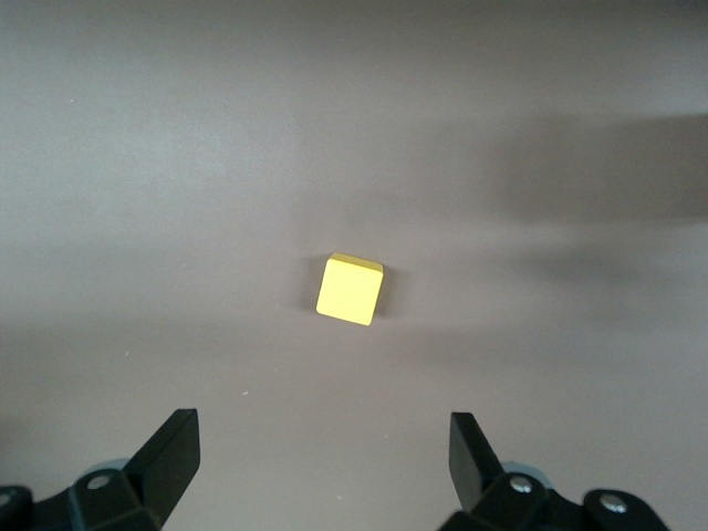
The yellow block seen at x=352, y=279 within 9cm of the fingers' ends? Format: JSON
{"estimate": false}
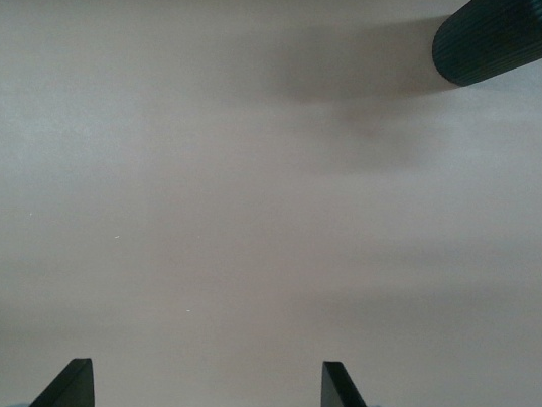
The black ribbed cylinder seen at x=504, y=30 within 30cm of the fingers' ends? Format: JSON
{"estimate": false}
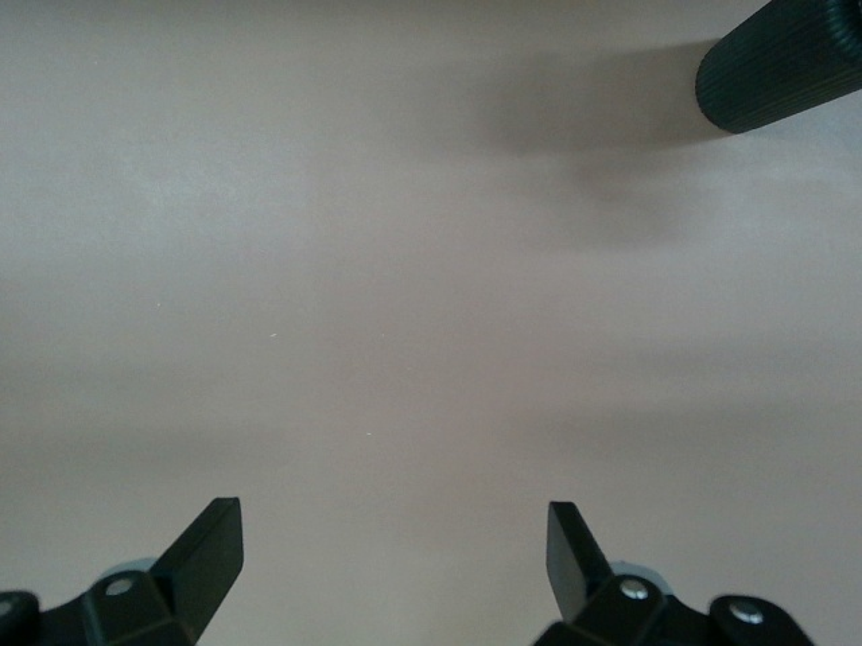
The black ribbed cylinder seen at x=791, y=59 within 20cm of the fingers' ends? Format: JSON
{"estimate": false}
